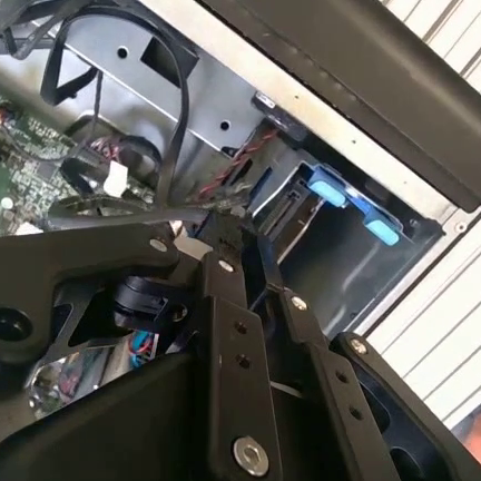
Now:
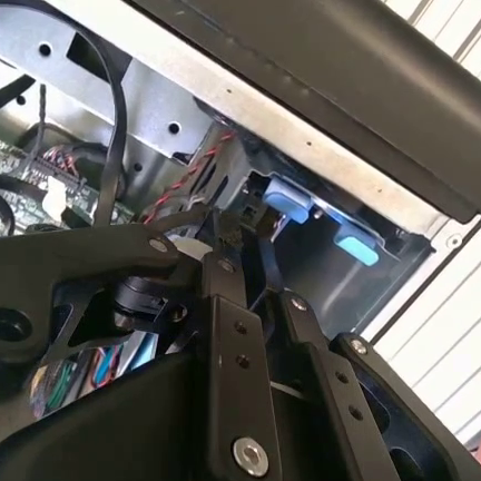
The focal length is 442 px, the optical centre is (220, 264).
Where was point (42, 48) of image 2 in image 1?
[120, 51]
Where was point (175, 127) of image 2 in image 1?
[225, 125]
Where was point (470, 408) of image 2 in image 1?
[454, 398]
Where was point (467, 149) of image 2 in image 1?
[474, 153]
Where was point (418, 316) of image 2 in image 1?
[412, 310]
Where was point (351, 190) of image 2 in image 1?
[383, 181]
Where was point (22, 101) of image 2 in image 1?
[74, 95]
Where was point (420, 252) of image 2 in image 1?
[432, 235]
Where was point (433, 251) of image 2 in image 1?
[444, 234]
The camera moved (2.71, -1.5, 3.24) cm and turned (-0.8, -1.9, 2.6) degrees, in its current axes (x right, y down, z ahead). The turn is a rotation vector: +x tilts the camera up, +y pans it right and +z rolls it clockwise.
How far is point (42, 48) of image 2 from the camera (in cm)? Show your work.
Match in image 1: (120, 51)
Lens distortion: small
With the camera's turn undone = (120, 51) rotated by (0.8, 1.9, -2.6) degrees = (125, 49)
Disparity in x = 125 - 42 = 83 px
Pixels from centre = 125 - 220 = -95 px
Depth = (focal length · move right - pixels from centre · move ahead) / disparity = (442 · 2.71 - (-95) · 3.24) / 83 = (1197.82 - (-307.8)) / 83 = 1505.62 / 83 = 18.1 cm
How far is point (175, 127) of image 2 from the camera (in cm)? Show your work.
Match in image 1: (225, 125)
Lens distortion: small
With the camera's turn undone = (225, 125) rotated by (0.8, 1.9, -2.6) degrees = (233, 118)
Disparity in x = 233 - 175 = 58 px
Pixels from centre = 233 - 220 = 13 px
Depth = (focal length · move right - pixels from centre · move ahead) / disparity = (442 · 2.71 - 13 · 3.24) / 58 = (1197.82 - 42.12) / 58 = 1155.7 / 58 = 19.9 cm
